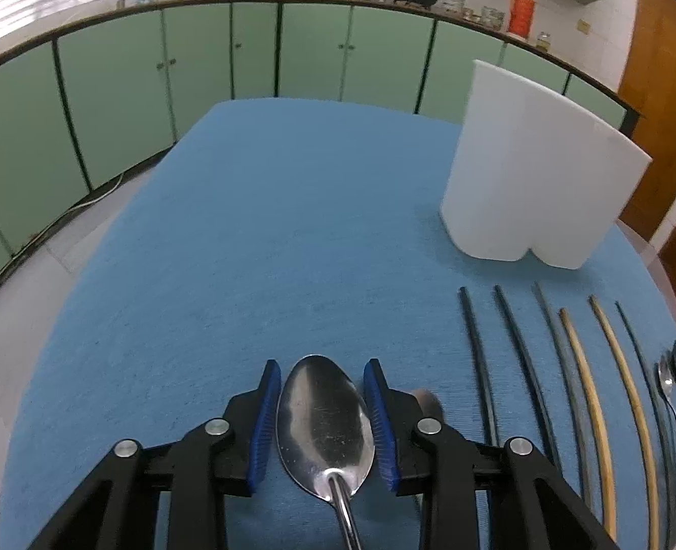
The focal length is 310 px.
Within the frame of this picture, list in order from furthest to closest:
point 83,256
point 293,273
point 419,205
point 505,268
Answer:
point 83,256 > point 419,205 > point 505,268 > point 293,273

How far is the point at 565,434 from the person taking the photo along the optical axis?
0.375 feet

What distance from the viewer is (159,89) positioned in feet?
3.268

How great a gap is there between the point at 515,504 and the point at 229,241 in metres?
0.182

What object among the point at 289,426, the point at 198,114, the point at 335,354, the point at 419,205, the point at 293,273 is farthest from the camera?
the point at 198,114

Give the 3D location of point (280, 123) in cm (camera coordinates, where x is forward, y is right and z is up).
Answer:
(31.0, -6.1, 16.7)

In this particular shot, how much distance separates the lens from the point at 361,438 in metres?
0.101

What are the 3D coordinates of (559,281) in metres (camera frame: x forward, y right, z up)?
(0.194, 0.170, -0.003)

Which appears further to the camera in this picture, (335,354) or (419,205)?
(419,205)

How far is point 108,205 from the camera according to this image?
38.52 inches

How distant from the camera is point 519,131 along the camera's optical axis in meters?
0.133

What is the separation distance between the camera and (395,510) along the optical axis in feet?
0.300

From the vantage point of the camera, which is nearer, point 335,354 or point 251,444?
point 251,444

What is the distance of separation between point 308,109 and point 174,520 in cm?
40.2

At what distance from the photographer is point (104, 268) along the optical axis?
0.151 m

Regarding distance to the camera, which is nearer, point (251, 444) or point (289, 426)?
point (251, 444)

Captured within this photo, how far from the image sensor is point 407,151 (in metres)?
0.294

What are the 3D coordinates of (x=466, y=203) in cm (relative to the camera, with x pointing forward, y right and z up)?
(18.4, 8.3, 4.6)

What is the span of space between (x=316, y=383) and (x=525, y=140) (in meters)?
0.159

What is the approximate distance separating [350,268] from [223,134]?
21.7 cm

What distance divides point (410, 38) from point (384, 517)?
1798mm

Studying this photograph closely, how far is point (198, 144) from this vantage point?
264 mm

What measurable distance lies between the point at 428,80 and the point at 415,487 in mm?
1770
